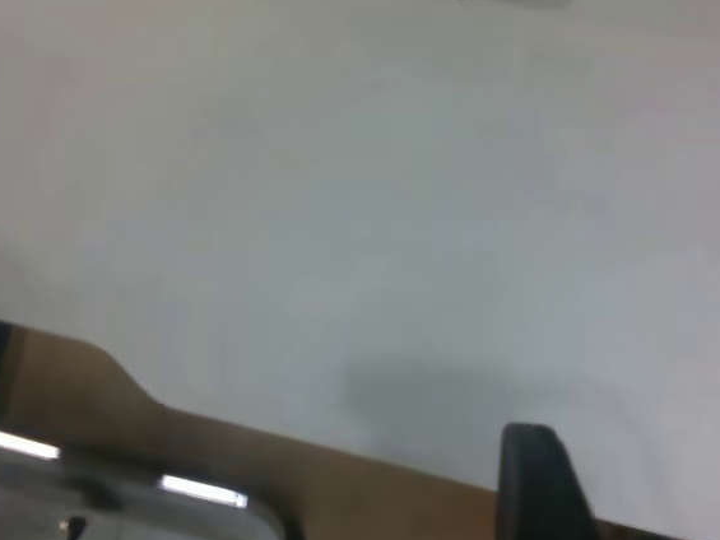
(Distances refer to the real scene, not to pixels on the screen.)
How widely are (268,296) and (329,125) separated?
11.1cm

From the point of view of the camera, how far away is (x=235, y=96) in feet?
1.549

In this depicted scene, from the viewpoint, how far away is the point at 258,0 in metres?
0.478

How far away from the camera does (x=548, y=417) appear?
18.42 inches

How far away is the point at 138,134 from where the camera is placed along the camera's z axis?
0.466 m

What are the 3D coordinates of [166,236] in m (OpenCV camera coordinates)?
(-0.116, -0.020, 0.462)

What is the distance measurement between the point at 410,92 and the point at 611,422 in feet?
0.768

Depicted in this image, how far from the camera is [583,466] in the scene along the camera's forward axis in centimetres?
46.6

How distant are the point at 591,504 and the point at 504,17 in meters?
0.301

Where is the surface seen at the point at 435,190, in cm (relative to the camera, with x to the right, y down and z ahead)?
(4.6, -4.9, 47.6)

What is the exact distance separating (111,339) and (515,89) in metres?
0.287

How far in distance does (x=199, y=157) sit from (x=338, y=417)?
0.581 feet

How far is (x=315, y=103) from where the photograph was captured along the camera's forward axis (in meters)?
0.475

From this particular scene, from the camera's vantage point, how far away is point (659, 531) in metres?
0.466

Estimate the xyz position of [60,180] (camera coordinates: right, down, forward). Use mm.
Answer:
(-178, -53, 461)

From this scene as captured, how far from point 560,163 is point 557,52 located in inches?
2.72

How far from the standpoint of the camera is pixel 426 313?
0.469 meters

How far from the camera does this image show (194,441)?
0.495 metres
